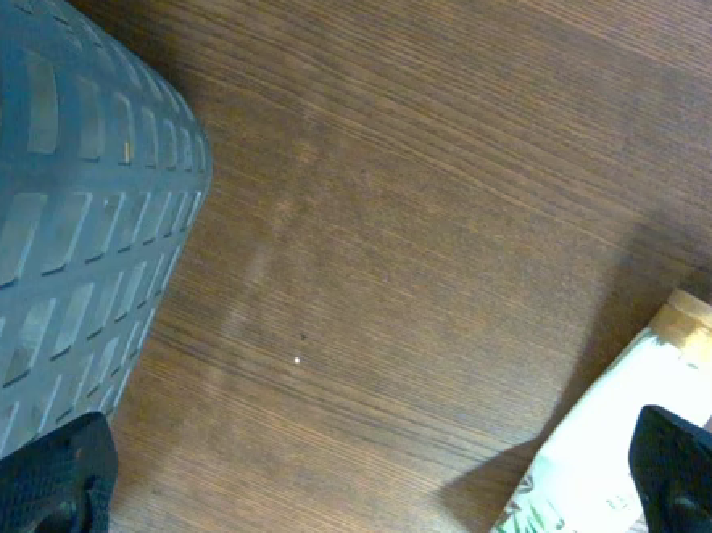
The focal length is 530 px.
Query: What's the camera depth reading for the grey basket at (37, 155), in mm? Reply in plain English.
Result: About 125 mm.
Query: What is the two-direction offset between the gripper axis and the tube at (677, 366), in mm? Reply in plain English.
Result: Move 155 mm right and 98 mm down.
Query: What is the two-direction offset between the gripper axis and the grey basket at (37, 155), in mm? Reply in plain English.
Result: Move 81 mm left and 38 mm up.
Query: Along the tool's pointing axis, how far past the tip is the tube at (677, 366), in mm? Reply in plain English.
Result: Still 145 mm.
